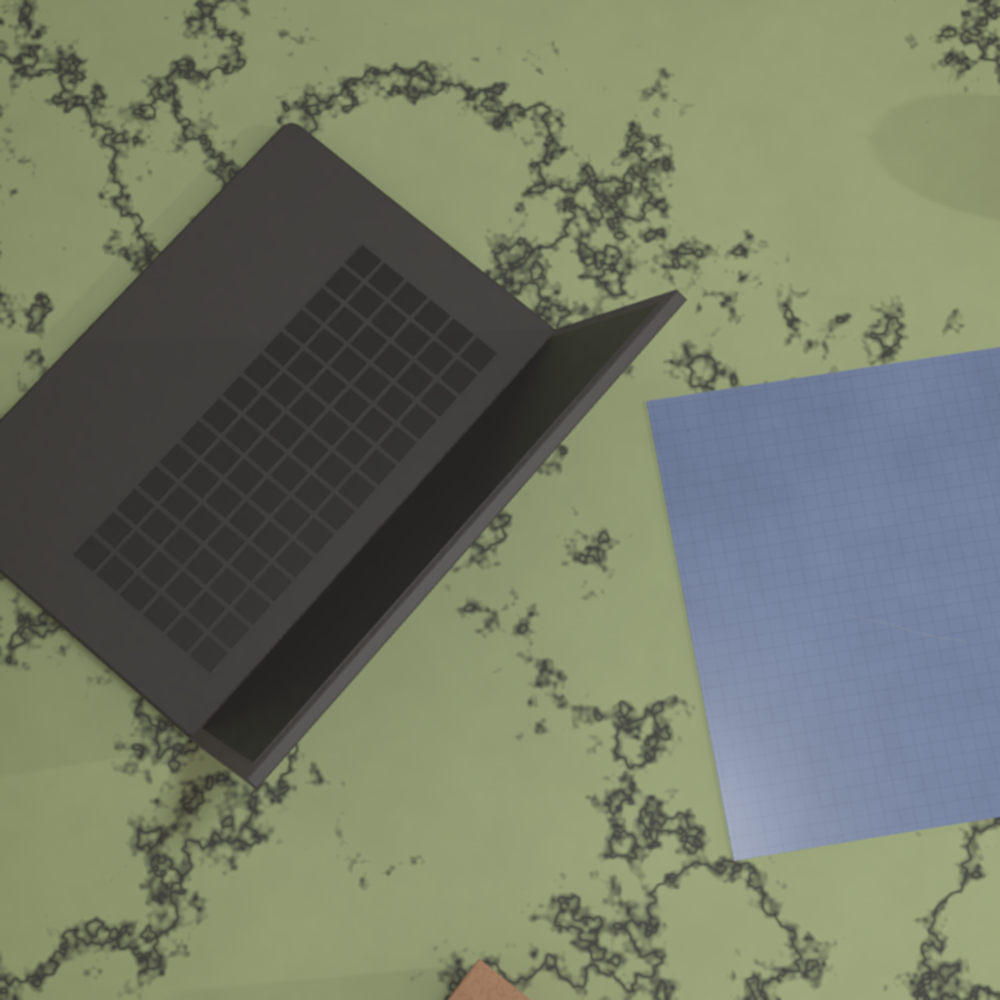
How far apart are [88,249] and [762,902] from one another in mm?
580

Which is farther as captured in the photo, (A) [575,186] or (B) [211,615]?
(A) [575,186]

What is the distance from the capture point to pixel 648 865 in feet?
3.814

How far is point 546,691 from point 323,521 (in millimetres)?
169

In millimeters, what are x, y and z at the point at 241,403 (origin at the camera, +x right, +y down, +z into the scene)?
(-159, -59, 1221)

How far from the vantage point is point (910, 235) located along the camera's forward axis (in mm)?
1267

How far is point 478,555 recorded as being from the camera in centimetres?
121.1

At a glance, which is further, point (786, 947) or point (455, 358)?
point (455, 358)

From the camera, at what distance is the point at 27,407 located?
122.1 centimetres

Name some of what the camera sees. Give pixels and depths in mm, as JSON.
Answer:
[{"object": "laptop", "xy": [285, 446], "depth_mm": 1214}]

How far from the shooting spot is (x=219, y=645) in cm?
118.2

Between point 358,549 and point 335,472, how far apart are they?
50 mm

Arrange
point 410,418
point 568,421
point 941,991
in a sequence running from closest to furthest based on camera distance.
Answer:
point 568,421, point 941,991, point 410,418

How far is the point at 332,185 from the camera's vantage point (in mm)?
1261

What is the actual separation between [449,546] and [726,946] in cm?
31.8

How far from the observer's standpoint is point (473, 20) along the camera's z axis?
4.281 ft

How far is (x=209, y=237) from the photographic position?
1.251 m

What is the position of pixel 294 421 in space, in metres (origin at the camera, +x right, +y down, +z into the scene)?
(-0.126, -0.048, 1.219)
